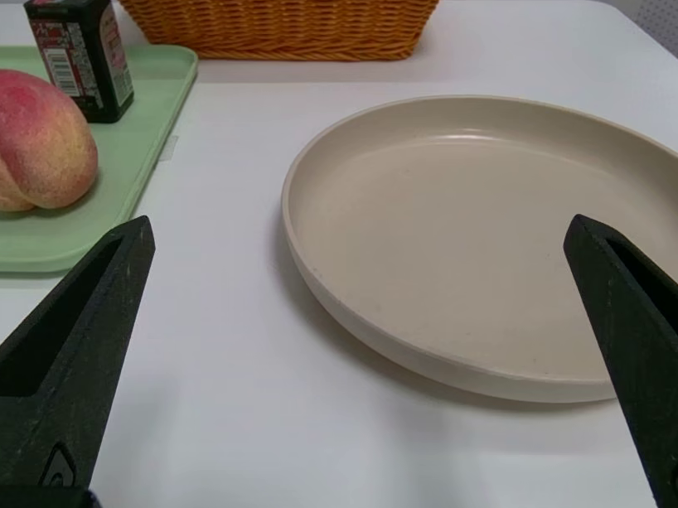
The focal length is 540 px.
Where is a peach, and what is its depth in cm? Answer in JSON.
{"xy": [21, 147], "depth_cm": 26.2}
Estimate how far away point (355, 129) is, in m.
0.31
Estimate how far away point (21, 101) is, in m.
0.26
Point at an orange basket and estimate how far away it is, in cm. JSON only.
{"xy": [260, 7], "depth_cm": 41.5}
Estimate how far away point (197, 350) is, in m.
0.23
